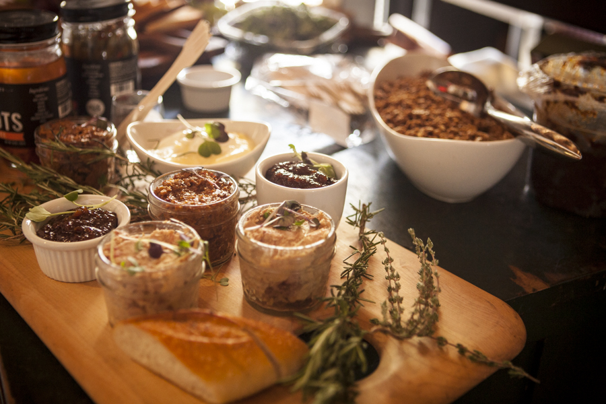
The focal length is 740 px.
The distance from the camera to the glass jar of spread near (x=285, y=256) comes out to 22.3 inches.
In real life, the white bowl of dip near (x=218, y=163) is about 5.3 inches long.
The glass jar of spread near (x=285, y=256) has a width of 3.0 inches.
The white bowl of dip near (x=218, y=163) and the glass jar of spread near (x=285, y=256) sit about 7.0 inches from each other.
